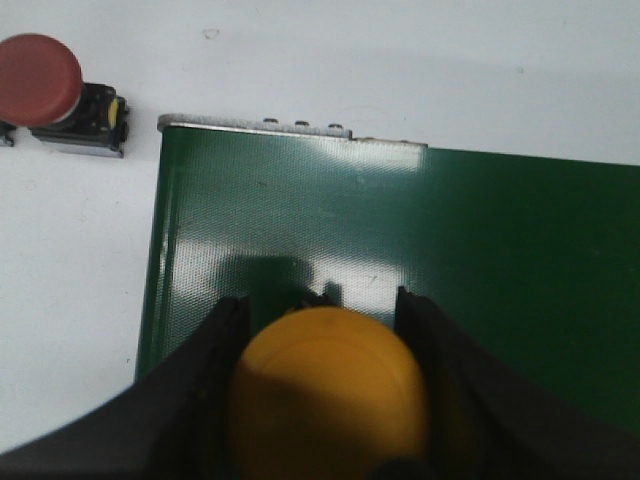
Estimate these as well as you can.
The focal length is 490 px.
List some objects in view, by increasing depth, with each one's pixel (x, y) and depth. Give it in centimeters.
red push button: [41, 83]; 19.4 cm
green plastic tray: [537, 260]; 20.5 cm

